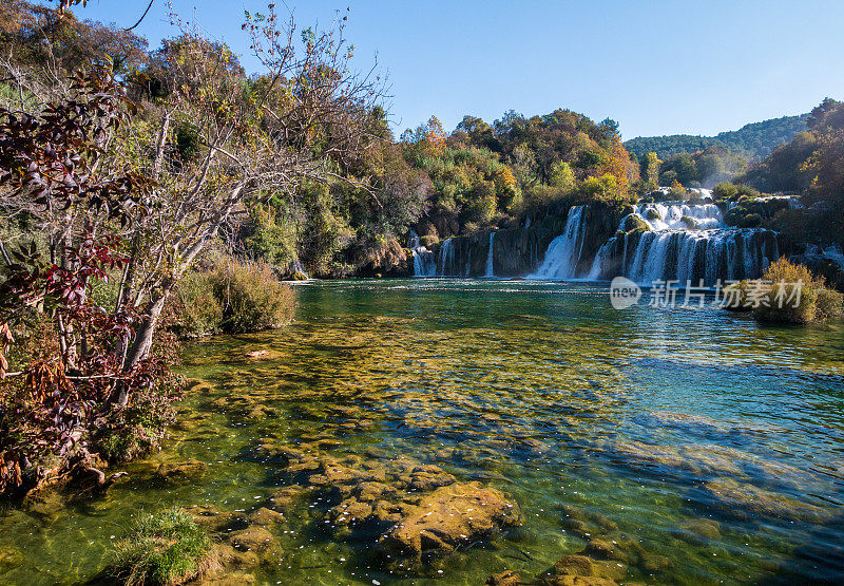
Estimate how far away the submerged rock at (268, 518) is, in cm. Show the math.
Edges: (250, 513), (284, 521)
Physical size ≈ 29.9 cm
Size in pixels = √((284 - 250)² + (521 - 513)²) = 35 px
Focal length ≈ 450 px
Distance = focal length × physical size / size in pixels = 450 × 29.9 / 35 = 384.4 cm
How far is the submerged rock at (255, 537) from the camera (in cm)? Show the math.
Edges: (230, 535), (274, 542)
Physical size ≈ 35.1 cm
Size in pixels = √((274 - 230)² + (542 - 535)²) = 45 px
Distance = focal length × physical size / size in pixels = 450 × 35.1 / 45 = 351.0 cm
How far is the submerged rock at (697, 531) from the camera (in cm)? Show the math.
Edges: (679, 528), (720, 528)
Physical size ≈ 35.2 cm
Size in pixels = 720 - 679 = 41 px
Distance = focal length × physical size / size in pixels = 450 × 35.2 / 41 = 386.3 cm
